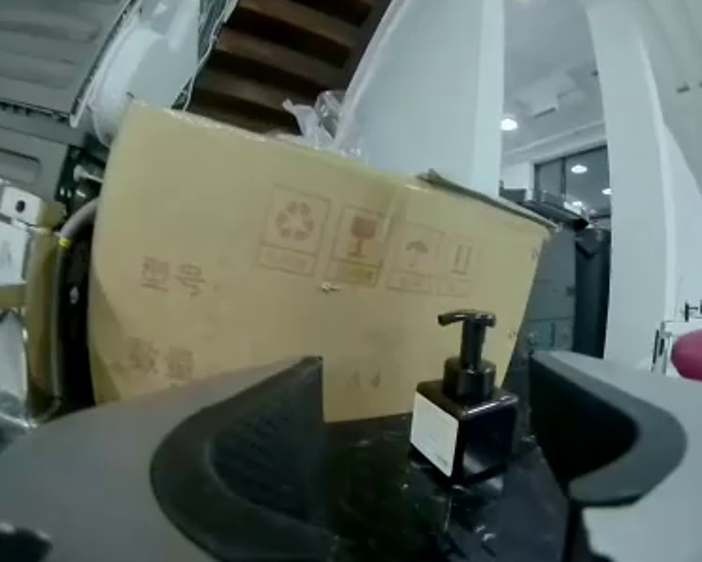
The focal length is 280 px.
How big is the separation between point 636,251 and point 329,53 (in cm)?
192.5

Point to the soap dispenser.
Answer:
(465, 410)

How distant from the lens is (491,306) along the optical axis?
0.339m

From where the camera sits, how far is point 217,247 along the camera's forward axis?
23.8 cm

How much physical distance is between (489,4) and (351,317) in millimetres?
1005

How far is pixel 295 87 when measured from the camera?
1.610 m

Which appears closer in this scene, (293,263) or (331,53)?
(293,263)

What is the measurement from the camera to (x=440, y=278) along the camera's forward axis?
0.979 ft

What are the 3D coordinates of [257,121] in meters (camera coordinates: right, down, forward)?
(-0.694, -1.055, 1.799)

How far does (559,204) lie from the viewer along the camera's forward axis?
755mm

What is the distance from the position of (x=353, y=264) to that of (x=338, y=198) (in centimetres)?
6.2

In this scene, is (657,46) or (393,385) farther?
(657,46)

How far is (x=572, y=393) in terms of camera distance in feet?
0.187

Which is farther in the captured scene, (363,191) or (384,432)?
(384,432)

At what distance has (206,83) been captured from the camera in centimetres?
148.4

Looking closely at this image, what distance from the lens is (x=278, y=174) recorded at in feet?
0.768

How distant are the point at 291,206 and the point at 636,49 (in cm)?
167.4

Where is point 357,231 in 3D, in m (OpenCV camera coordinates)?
(0.005, -0.045, 0.261)
